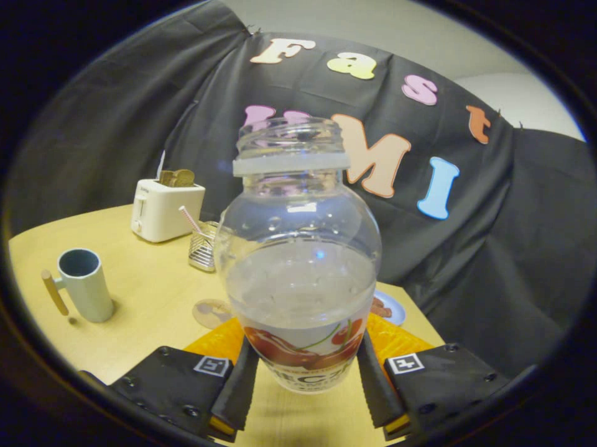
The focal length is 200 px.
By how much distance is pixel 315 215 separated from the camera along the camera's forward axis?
68 mm

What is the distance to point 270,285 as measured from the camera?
0.067 metres

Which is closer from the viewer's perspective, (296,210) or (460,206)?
(296,210)

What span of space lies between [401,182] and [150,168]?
123.6 centimetres

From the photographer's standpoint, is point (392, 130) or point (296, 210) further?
point (392, 130)

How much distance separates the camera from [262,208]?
0.071 m

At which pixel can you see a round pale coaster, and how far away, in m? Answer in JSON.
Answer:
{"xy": [211, 312], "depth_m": 0.301}

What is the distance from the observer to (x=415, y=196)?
0.733 m

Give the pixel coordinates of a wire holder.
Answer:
[203,249]

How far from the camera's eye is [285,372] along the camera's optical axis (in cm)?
8.3

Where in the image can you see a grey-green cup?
[85, 284]

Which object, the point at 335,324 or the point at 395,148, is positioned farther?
the point at 395,148

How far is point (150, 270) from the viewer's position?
1.166 feet

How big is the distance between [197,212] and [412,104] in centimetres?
105.0

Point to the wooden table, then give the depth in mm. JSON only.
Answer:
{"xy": [157, 298], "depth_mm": 283}

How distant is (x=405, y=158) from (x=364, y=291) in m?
0.846

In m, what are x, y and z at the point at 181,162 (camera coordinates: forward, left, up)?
(0.908, 0.618, 0.374)

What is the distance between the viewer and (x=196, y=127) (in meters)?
0.870

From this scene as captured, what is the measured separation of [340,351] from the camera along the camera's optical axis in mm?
77

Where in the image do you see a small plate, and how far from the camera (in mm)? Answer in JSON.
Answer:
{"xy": [389, 308], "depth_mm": 456}

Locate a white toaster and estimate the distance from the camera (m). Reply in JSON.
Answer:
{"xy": [164, 210], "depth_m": 0.443}

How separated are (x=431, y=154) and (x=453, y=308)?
81.9 centimetres

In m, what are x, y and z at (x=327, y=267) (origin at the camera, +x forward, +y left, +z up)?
(0.066, -0.010, -0.017)
